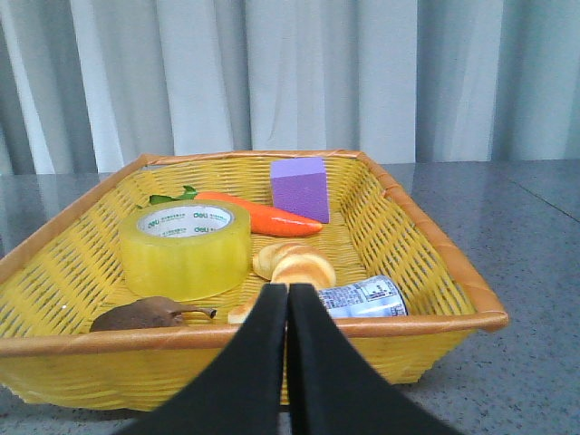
Of point (187, 176) and point (466, 158), which has the smaller depth?
Point (187, 176) is the nearer one.

Checking: how far is the printed can at pixel (367, 297) from my camera right now?
It's about 26 centimeters away.

The orange carrot at pixel (263, 215): more than 90 centimeters from the lens or not?
No.

Camera-to-point (577, 48) range?
That's 66 centimeters.

Distance of the purple cube at pixel (301, 188) from camera < 100 centimeters?
Yes.

Need depth of point (350, 65) from the camera.
About 71 centimeters.

Where along the depth axis is point (430, 132), counting from the camera?
Depth: 76 centimeters.

the camera and point (400, 160) less than 54 centimeters apart?
No.

